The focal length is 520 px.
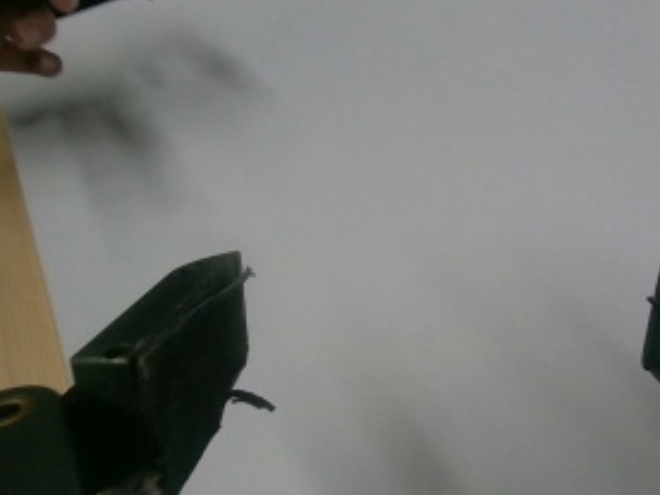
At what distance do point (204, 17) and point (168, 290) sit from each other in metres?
0.429

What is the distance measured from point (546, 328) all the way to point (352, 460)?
0.086 metres

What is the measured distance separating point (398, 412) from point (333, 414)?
0.023 metres

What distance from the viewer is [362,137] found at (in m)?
0.297

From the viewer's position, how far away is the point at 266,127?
0.323 meters

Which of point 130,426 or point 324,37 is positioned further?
point 324,37

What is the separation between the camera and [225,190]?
29.1 centimetres

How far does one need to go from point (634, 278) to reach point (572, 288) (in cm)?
2.5

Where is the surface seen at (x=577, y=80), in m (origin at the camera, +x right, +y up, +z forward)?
(0.145, 0.098, 0.290)

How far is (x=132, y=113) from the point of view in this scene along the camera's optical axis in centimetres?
36.9

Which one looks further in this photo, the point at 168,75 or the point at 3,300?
the point at 168,75

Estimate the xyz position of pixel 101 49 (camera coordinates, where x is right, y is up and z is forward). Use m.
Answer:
(-0.184, 0.162, 0.452)

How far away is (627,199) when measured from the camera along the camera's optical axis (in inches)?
8.71

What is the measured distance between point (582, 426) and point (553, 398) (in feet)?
0.043

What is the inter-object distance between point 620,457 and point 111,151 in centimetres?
32.0

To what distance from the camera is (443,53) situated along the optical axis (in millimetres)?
339

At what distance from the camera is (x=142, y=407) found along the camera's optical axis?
68 millimetres

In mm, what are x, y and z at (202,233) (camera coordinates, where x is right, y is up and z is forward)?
(-63, 7, 271)

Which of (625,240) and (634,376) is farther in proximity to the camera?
(625,240)

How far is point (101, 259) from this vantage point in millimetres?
276

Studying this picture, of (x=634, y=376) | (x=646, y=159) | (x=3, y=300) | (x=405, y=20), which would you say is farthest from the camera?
(x=405, y=20)

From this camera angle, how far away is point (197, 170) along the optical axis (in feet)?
1.011

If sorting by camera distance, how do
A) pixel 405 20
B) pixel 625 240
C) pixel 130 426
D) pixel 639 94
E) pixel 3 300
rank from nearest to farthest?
1. pixel 130 426
2. pixel 625 240
3. pixel 639 94
4. pixel 3 300
5. pixel 405 20
